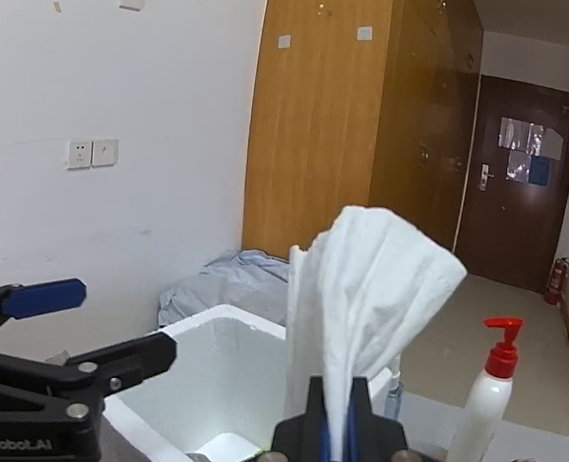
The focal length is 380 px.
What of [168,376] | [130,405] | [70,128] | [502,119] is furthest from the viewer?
[502,119]

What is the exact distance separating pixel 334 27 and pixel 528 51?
2.79 metres

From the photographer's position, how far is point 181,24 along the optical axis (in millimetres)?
1194

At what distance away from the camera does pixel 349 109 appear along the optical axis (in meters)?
1.37

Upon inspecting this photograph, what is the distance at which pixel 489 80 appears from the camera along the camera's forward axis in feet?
10.24

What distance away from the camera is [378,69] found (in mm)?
1280

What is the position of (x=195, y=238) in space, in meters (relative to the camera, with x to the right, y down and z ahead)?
(-0.362, 0.026, 1.506)

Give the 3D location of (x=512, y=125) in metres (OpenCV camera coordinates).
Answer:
(2.132, -1.106, 3.067)

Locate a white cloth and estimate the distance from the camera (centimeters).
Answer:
[368, 290], 13.0 centimeters

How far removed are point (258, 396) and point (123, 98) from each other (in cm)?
109.6

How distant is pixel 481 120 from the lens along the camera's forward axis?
3237mm

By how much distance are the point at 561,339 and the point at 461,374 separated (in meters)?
1.14

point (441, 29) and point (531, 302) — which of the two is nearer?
point (441, 29)

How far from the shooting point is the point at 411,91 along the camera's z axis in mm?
1563

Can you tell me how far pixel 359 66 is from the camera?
4.334ft

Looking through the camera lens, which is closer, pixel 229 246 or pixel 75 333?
pixel 75 333

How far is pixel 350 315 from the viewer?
120 millimetres

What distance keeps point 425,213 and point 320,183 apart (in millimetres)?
1024
